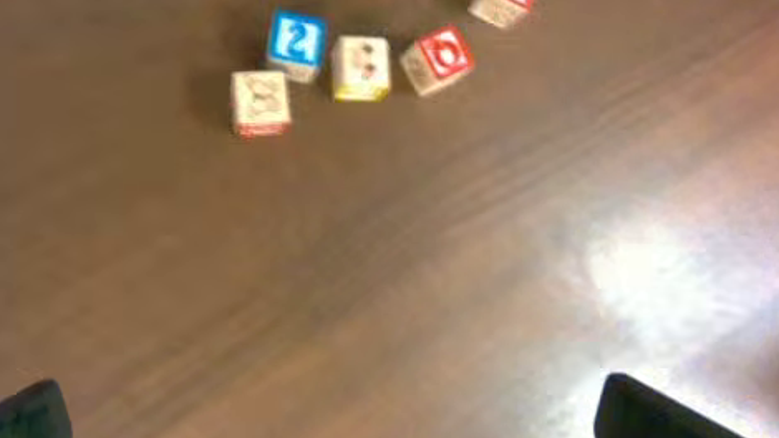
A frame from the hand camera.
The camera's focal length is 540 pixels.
Q1. Looking at the gripper, is the butterfly block at (436,60) off to its left or its right?
A1. Right

Q2. How far does the hand have to reach forward to get level with the butterfly block at (436,60)? Round it.
A2. 28 cm

Q3. How much up-down offset separates the butterfly block at (436,60) from the TCP's approach line in the tool frame? Round it.
A3. Up 1 cm

